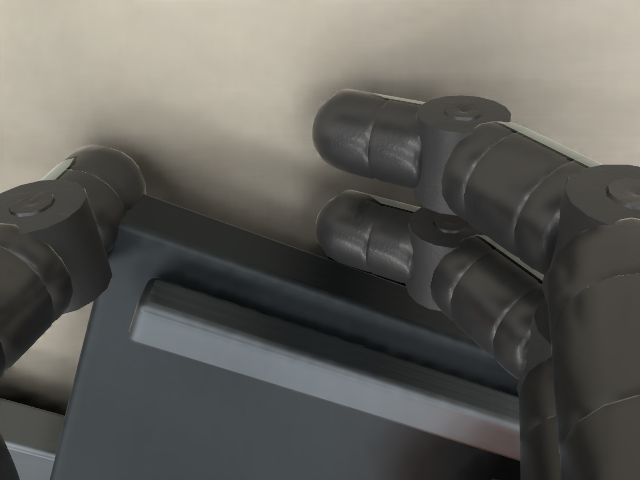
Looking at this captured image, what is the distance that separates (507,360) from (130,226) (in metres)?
0.07

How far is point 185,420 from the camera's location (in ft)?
0.48

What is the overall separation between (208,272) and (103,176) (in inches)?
1.10

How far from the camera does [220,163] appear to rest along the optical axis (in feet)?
0.43

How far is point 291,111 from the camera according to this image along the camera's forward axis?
0.402 ft

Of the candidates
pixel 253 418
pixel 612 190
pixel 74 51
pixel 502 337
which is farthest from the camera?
pixel 253 418

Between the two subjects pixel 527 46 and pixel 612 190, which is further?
pixel 527 46

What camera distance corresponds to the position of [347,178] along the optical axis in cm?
13.1

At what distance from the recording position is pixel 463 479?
15.7cm

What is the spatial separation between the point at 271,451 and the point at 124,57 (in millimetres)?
102

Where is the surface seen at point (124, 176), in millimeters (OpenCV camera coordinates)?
(-40, -13, 119)

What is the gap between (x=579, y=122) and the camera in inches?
4.78

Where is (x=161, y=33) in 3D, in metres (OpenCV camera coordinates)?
(-0.031, -0.040, 0.115)

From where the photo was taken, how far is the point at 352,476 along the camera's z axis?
0.16 meters

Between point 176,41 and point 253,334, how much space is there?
0.06 meters

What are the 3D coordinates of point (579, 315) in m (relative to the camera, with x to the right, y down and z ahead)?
(0.028, 0.008, 0.063)

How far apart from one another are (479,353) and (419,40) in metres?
0.07

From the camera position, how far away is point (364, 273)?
0.13 m

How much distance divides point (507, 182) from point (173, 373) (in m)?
0.09

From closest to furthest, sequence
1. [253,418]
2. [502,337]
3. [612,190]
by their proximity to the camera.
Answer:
[612,190] → [502,337] → [253,418]

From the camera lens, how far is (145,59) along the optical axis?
0.12 m

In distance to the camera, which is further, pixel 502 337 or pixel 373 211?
pixel 373 211

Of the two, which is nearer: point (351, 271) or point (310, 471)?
point (351, 271)
